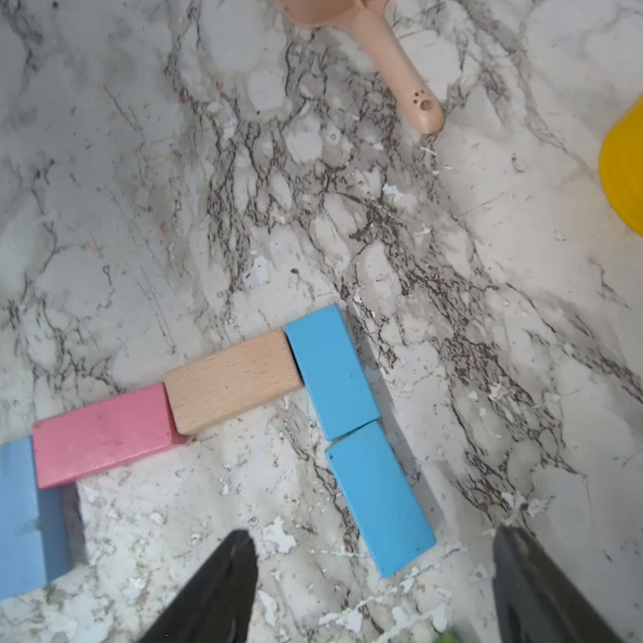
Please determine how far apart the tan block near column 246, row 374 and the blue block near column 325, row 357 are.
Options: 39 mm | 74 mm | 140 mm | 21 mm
39 mm

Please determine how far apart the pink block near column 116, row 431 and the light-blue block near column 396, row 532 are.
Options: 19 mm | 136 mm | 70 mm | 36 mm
136 mm

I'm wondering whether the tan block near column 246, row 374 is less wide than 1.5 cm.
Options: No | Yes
No

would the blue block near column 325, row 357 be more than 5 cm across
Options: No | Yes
No

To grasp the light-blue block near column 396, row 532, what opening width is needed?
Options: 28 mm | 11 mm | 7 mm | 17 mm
28 mm

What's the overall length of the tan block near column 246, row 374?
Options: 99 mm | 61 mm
61 mm

